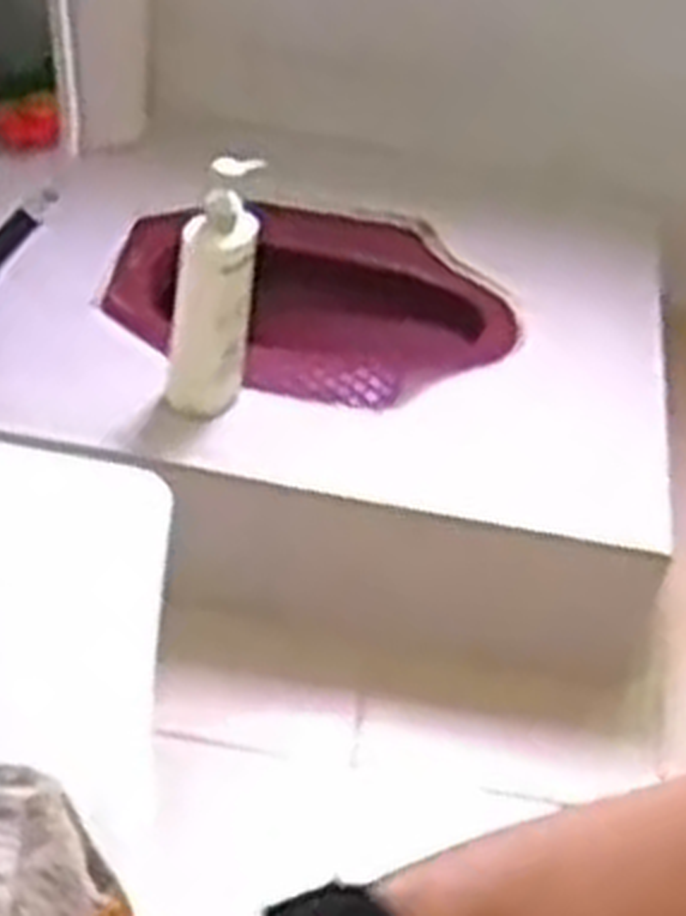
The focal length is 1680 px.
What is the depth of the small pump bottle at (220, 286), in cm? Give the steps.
Opposite edges: (228, 154), (200, 418)
Real span ~ 26.4 cm
Apparent span = sqrt((228 - 200)**2 + (418 - 154)**2) = 265 px
Distance = focal length * real span / apparent span = 1680 * 26.4 / 265 = 167.4 cm
